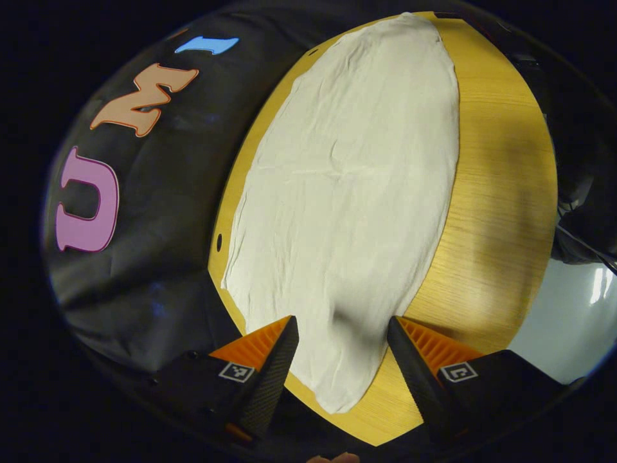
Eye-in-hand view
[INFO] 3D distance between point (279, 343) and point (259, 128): 560 mm
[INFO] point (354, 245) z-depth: 161 mm
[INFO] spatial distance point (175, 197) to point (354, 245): 580 mm
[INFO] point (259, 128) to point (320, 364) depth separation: 321 mm
